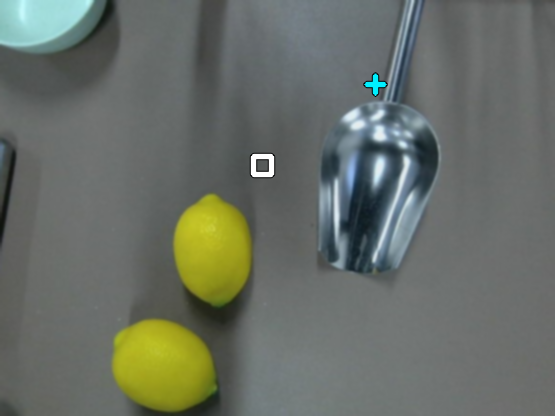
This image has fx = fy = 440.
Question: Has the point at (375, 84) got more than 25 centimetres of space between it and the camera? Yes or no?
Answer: yes

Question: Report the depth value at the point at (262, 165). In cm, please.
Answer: around 41.1 centimetres

